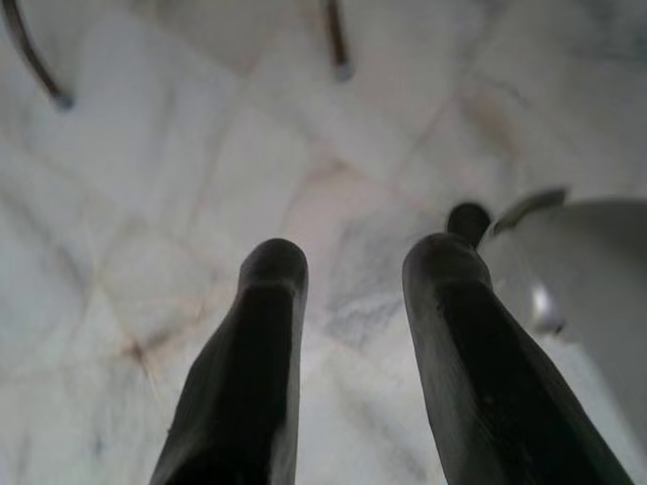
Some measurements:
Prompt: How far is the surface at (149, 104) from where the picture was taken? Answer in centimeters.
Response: about 61.2 cm

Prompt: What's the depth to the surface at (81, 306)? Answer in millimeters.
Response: about 654 mm

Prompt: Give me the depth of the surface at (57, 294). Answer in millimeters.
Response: about 658 mm

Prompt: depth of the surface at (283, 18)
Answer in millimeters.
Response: about 562 mm

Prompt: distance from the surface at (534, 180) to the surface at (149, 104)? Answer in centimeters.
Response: about 55.5 cm

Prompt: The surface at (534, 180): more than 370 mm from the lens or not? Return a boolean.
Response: true

